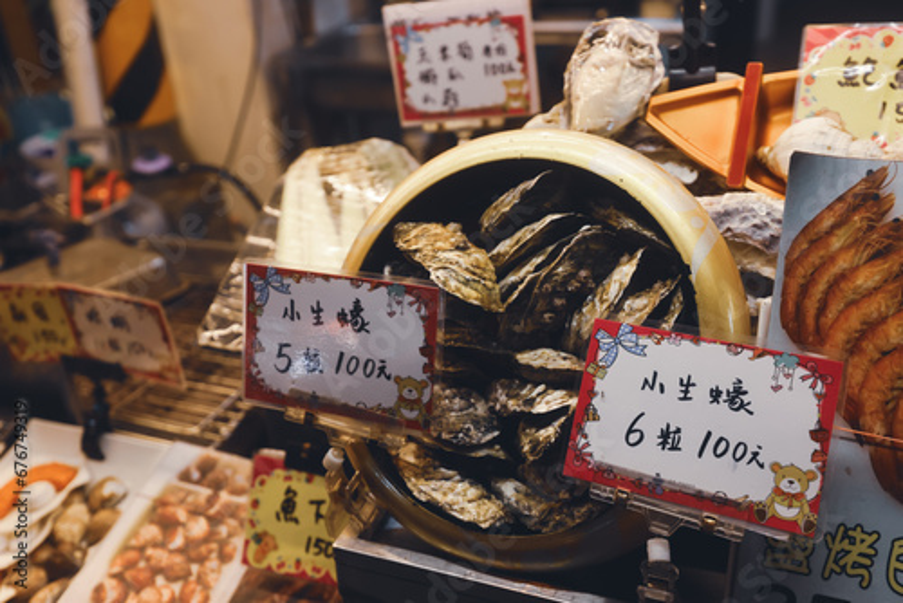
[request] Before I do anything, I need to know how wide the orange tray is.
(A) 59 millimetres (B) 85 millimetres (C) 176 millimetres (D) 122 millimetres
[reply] (D) 122 millimetres
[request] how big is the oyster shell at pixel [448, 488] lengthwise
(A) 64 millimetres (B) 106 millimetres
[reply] (B) 106 millimetres
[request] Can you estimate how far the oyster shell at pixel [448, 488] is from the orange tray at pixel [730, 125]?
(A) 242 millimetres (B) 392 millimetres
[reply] (B) 392 millimetres
